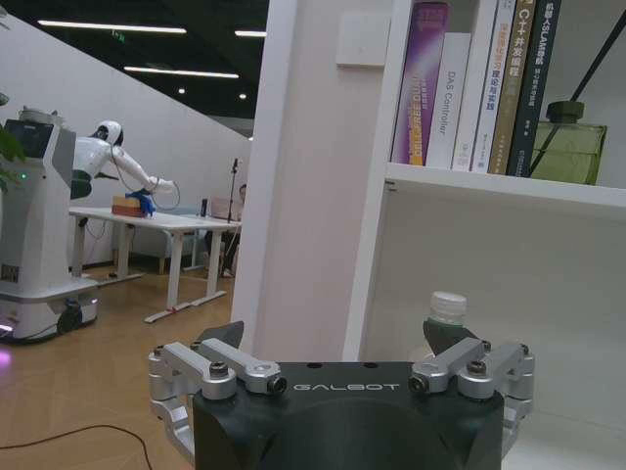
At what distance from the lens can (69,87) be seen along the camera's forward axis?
3595mm

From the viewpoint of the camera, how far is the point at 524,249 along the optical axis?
2.029ft

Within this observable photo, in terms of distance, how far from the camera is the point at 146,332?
2.62 metres

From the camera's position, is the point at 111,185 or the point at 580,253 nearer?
the point at 580,253

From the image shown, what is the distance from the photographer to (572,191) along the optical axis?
392 millimetres

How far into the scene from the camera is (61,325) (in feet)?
7.67

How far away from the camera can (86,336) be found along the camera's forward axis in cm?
242.6

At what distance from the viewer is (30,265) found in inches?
86.00

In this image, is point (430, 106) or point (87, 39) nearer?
point (430, 106)

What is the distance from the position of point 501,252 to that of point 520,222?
56 millimetres

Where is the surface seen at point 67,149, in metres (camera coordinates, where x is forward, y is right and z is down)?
(2.249, -1.455, -0.531)

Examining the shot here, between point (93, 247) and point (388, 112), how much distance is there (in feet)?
14.04

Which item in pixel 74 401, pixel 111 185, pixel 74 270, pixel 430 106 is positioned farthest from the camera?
pixel 111 185

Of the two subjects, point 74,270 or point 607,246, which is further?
point 74,270

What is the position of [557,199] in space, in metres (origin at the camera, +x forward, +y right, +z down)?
(0.406, 0.260, -0.043)

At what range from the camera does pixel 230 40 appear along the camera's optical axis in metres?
6.04

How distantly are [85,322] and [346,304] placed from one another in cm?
250.5

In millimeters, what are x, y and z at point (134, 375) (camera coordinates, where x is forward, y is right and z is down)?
(2032, -954, 725)

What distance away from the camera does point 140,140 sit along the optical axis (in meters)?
4.46

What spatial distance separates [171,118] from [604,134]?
5.16 meters

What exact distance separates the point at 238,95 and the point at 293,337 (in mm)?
6203

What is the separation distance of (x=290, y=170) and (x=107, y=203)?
12.776ft

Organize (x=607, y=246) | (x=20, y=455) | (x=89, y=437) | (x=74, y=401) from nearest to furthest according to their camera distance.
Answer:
(x=607, y=246)
(x=20, y=455)
(x=89, y=437)
(x=74, y=401)
